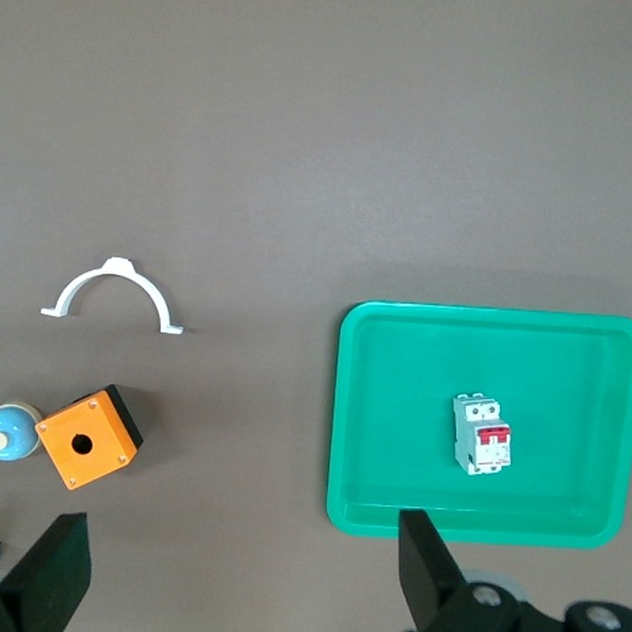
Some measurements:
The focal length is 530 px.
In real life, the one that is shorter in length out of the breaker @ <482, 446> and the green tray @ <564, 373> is the breaker.
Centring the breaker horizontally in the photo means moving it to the left.
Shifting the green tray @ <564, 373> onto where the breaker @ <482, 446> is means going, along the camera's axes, 11.4 cm to the left, 6.7 cm down and 5.9 cm back.
